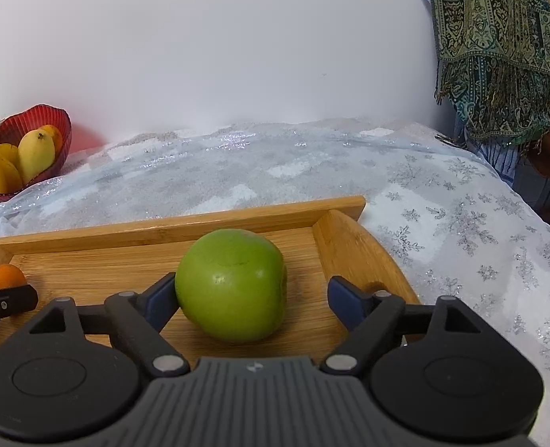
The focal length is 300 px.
[INFO] range the pale blue snowflake cloth at x=459, y=231 to the green apple at x=231, y=285: 0.207 m
[INFO] the green apple at x=231, y=285 depth value: 0.110 m
[INFO] Euclidean distance the spot at pixel x=369, y=223 to the spot at pixel x=141, y=55: 0.472 m
